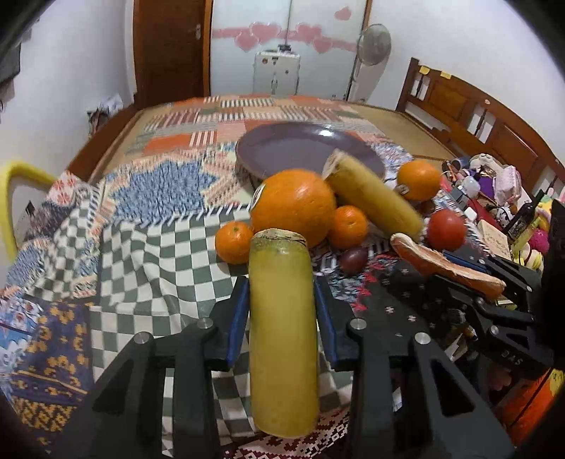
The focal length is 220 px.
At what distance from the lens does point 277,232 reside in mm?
118

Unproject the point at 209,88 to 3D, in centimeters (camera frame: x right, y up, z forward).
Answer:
(-69.9, 131.0, 165.9)

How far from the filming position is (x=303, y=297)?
0.333 feet

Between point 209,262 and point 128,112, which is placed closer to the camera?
point 209,262

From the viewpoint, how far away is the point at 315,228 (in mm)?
152

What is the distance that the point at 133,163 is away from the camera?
0.269 metres

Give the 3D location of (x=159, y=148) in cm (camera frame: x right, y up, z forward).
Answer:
(-44.0, 28.2, 64.7)

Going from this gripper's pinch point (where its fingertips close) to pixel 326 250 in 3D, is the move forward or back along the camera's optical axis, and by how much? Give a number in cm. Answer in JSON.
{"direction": "forward", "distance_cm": 5.6}

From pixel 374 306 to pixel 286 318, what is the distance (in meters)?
0.093

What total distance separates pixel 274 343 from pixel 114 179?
31.4 cm

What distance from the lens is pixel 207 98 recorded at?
1064mm

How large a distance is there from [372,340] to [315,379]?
0.040 meters

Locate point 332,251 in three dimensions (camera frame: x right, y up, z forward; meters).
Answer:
(0.043, -0.021, 0.186)

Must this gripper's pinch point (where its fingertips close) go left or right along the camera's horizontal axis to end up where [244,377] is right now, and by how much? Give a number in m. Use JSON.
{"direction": "left", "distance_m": 0.024}

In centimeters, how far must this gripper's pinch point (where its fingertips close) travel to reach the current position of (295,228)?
3.9

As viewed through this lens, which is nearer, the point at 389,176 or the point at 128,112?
the point at 389,176

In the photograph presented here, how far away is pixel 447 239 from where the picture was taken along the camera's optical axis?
0.571 ft

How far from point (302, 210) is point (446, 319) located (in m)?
0.163

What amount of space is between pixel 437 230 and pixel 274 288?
18.5 centimetres

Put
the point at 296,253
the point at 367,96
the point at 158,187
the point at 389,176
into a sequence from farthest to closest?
1. the point at 367,96
2. the point at 389,176
3. the point at 158,187
4. the point at 296,253

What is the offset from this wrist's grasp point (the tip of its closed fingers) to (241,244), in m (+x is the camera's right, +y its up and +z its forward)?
(-0.030, 0.023, 0.025)

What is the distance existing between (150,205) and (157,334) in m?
0.148

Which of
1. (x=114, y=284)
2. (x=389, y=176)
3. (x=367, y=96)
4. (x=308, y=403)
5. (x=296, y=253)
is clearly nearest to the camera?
(x=308, y=403)

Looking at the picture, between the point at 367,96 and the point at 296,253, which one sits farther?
the point at 367,96

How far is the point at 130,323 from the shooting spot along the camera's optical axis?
11.7cm

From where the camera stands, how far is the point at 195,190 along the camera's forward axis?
0.759 ft

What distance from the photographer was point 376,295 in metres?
0.158
